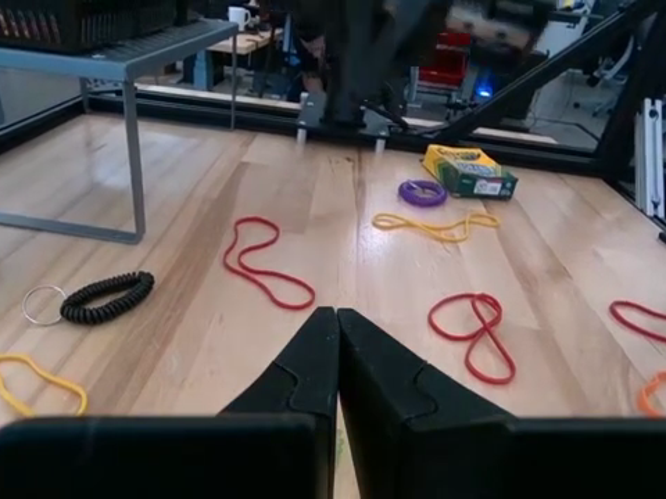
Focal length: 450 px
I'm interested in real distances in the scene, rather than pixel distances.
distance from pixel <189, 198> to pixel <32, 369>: 9.0 inches
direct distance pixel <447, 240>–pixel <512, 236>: 2.9 inches
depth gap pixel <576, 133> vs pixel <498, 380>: 127.5 inches
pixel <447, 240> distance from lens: 16.6 inches
